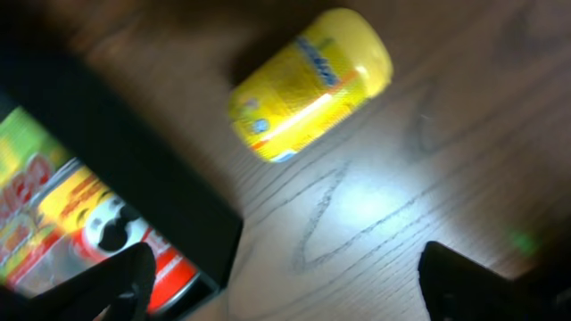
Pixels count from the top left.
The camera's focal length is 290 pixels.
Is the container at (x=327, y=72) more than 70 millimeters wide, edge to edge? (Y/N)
N.
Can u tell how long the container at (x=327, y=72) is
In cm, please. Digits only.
9.4
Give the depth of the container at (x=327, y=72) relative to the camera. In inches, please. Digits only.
6.1
